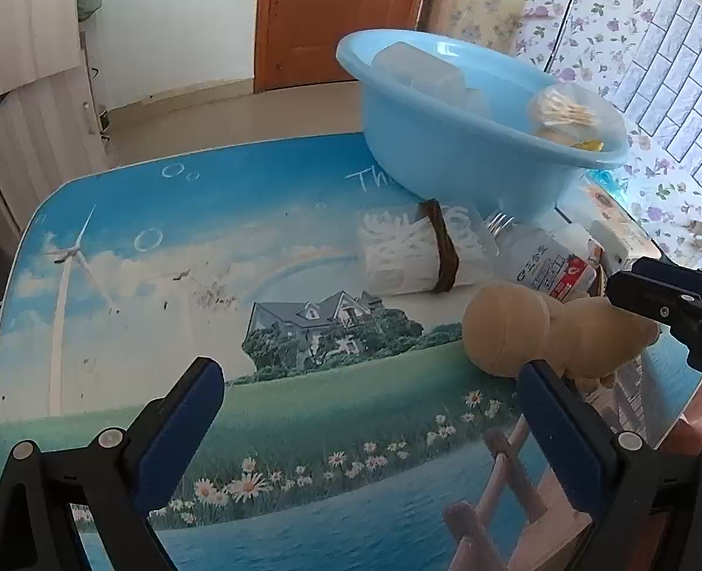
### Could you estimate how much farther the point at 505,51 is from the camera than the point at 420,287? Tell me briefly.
About 111.3 cm.

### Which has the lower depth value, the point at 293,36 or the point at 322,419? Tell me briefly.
Going with the point at 322,419.

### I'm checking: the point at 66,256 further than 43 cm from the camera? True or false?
False

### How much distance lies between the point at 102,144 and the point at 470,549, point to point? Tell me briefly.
About 114.2 cm apart.

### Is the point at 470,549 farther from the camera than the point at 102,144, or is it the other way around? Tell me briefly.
That would be the point at 102,144.

